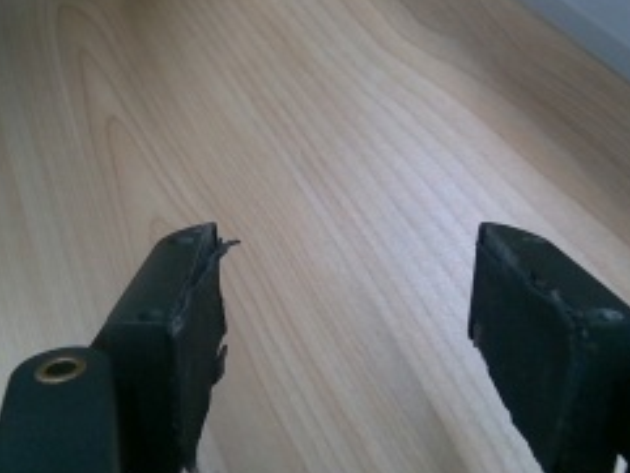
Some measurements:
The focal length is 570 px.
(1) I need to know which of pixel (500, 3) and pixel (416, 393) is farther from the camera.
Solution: pixel (500, 3)
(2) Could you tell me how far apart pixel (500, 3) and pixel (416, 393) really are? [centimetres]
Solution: 15.2
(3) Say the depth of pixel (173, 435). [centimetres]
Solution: 7.4
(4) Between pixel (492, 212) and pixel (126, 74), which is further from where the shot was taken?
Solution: pixel (126, 74)
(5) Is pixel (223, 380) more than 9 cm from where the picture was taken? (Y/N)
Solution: Y.
